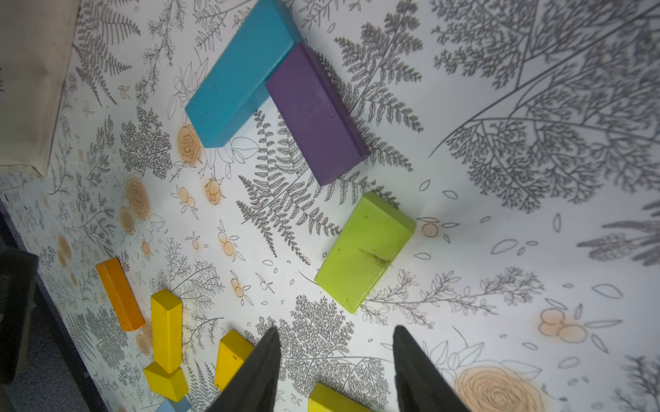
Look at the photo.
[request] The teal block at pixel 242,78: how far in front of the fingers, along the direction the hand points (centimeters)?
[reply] Approx. 8.3 centimeters.
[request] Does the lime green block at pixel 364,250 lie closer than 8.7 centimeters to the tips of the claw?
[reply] Yes.
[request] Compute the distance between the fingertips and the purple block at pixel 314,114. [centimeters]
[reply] Approx. 9.7 centimeters.
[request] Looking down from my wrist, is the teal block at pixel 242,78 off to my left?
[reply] Yes.
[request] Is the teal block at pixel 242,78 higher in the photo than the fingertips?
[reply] Yes.
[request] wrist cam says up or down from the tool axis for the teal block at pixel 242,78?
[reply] Up.
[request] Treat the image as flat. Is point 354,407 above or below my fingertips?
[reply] Below.
